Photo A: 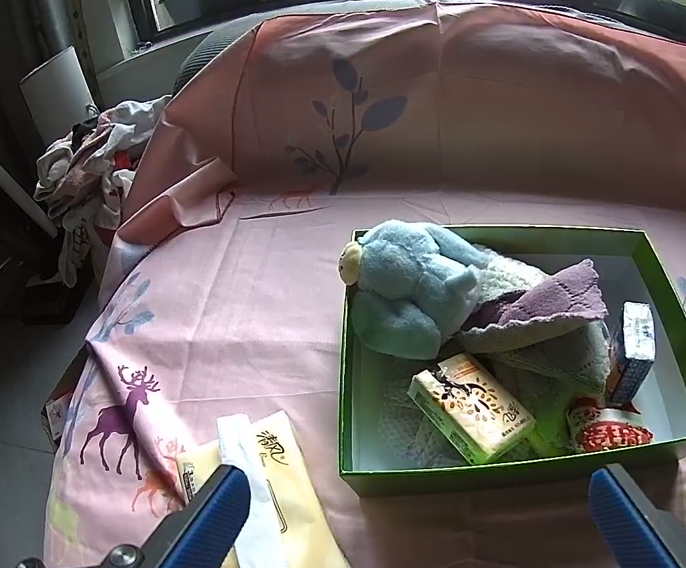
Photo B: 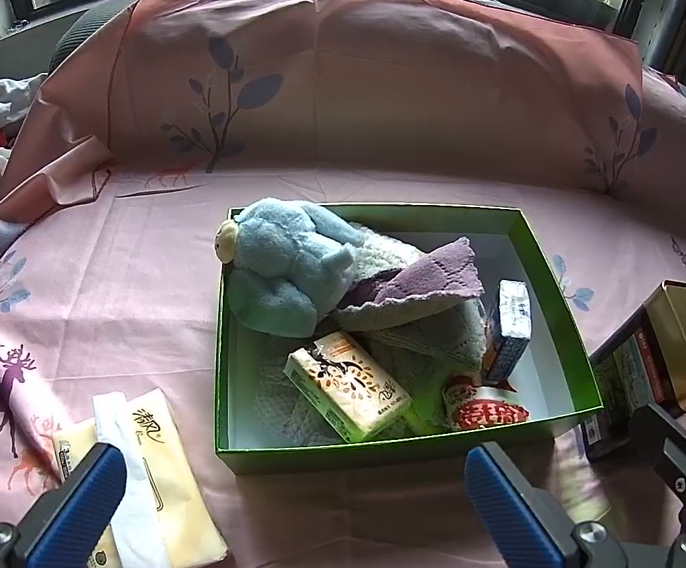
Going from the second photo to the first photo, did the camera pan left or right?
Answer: left
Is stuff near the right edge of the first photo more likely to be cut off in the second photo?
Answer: no
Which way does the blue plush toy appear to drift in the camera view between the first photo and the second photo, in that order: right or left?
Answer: left
